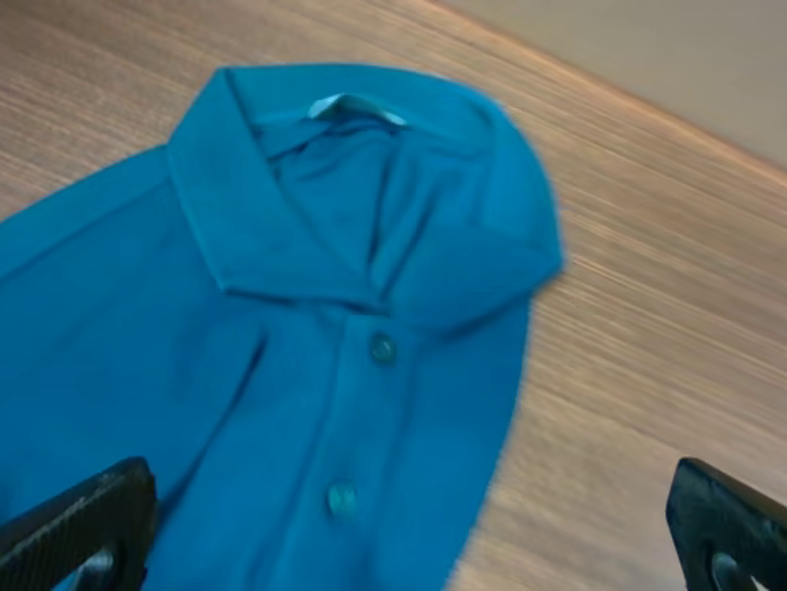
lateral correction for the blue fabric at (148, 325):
left
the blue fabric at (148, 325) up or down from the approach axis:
down
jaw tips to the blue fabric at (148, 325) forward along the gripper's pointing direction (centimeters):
12.8
